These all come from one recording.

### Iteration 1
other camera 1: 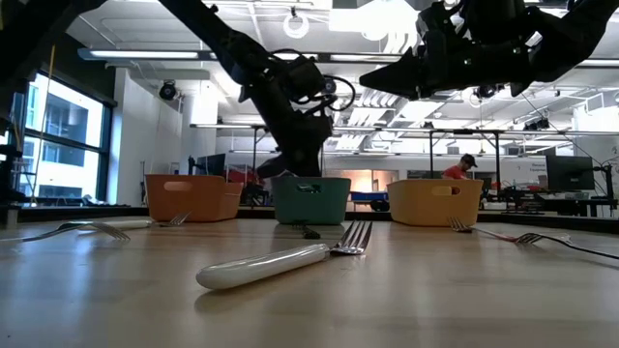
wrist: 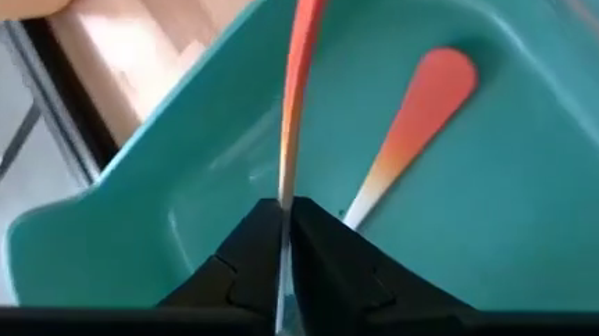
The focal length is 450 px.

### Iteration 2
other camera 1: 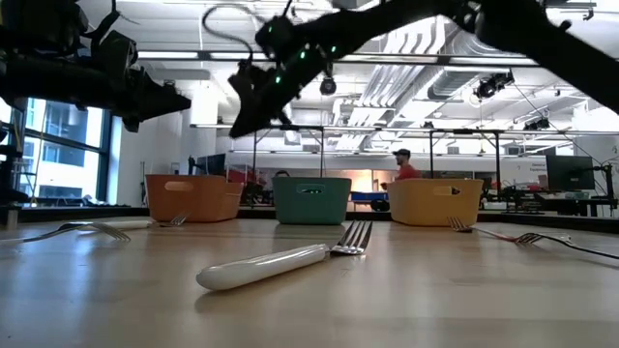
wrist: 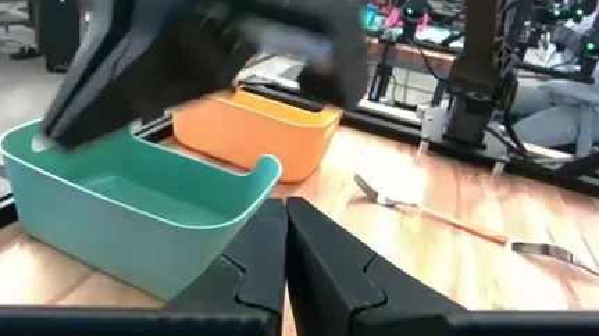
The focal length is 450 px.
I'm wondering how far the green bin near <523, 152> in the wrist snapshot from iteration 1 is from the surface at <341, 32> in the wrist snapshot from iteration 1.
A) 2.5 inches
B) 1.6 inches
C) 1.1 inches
A) 2.5 inches
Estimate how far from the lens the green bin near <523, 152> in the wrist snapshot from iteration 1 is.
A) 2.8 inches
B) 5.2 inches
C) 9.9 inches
B) 5.2 inches
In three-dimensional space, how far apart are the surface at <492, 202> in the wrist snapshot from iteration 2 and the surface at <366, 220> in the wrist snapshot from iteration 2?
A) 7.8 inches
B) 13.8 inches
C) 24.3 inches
A) 7.8 inches
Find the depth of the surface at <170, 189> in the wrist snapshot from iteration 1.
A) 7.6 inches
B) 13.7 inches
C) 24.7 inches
A) 7.6 inches
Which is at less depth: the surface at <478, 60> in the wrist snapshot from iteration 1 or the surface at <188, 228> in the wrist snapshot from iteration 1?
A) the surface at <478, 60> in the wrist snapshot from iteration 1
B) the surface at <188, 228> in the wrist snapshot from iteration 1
A) the surface at <478, 60> in the wrist snapshot from iteration 1
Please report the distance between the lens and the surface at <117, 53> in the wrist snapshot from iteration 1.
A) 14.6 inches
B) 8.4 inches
B) 8.4 inches
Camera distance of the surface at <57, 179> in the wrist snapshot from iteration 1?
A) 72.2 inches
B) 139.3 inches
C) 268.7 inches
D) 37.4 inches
A) 72.2 inches
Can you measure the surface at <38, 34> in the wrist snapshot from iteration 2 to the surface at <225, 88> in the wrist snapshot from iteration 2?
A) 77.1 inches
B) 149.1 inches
B) 149.1 inches
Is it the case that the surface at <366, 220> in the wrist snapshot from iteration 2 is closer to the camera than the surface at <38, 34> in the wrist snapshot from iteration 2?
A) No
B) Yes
B) Yes
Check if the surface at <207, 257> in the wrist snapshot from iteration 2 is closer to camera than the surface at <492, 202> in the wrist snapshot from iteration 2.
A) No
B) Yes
B) Yes
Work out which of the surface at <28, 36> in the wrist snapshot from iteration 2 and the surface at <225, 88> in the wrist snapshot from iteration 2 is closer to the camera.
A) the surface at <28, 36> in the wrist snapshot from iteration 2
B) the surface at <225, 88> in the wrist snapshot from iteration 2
B) the surface at <225, 88> in the wrist snapshot from iteration 2
